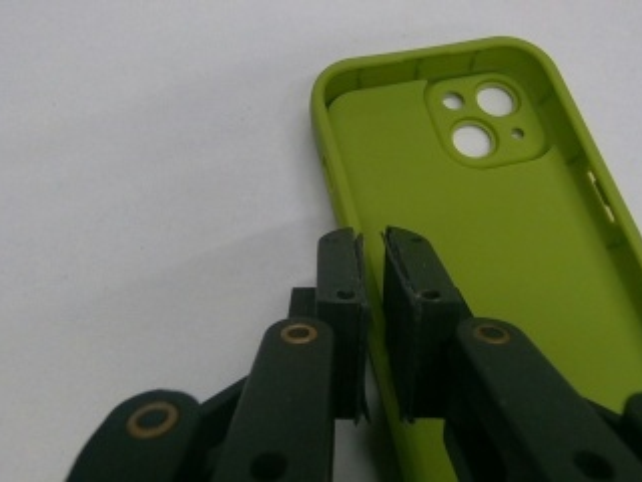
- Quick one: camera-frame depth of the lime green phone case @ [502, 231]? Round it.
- 11 cm.
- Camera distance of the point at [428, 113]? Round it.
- 13 cm.
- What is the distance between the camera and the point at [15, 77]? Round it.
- 14 cm.
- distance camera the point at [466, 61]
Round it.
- 13 cm.
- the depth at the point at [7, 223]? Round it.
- 12 cm.
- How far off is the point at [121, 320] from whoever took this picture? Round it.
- 11 cm.
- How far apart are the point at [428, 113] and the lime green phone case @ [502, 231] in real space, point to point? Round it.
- 4 cm.
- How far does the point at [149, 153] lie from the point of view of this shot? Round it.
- 13 cm.
